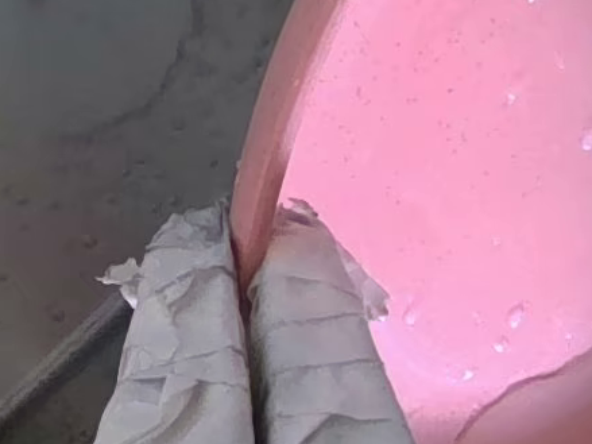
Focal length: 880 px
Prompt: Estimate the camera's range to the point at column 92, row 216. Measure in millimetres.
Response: About 537 millimetres

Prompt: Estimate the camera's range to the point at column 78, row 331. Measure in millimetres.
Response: About 527 millimetres

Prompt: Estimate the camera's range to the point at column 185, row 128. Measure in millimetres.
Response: About 569 millimetres

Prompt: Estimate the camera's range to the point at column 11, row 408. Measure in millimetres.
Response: About 503 millimetres

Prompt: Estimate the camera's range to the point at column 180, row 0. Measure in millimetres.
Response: About 574 millimetres

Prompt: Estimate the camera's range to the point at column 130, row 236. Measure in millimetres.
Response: About 546 millimetres

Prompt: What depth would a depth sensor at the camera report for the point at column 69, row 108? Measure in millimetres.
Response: About 536 millimetres

